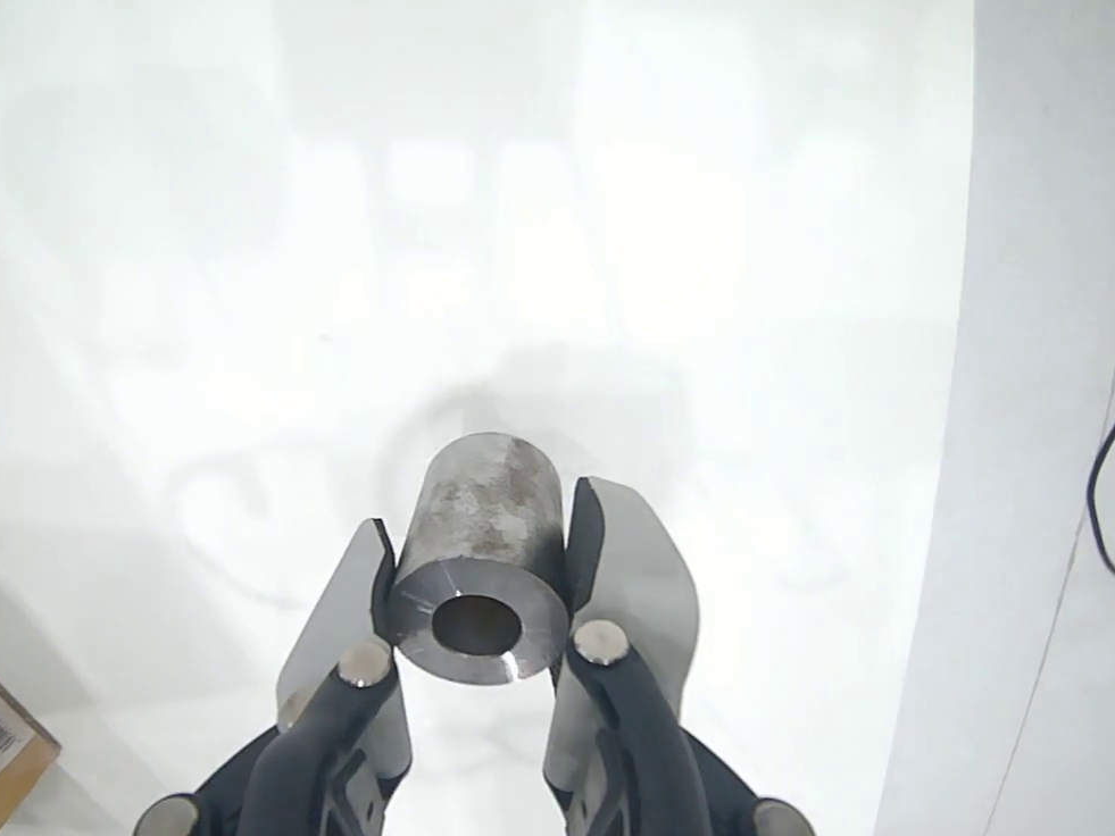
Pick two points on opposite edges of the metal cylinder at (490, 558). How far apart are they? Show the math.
Physical span ≈ 3.0 cm
Opposite edges: (399, 564), (563, 554)
Span in the image = √((563 - 399)² + (564 - 554)²) = 164 px
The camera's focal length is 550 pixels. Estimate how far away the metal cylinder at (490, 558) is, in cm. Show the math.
Distance = focal length × physical span / span in the image = 550 × 3.0 / 164 = 10.1 cm
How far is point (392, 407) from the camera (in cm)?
16.7
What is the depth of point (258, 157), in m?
0.135
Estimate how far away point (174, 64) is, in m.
0.126
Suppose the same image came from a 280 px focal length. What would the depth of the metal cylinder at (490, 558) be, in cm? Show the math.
Distance = focal length × physical span / span in the image = 280 × 3.0 / 164 = 5.1 cm
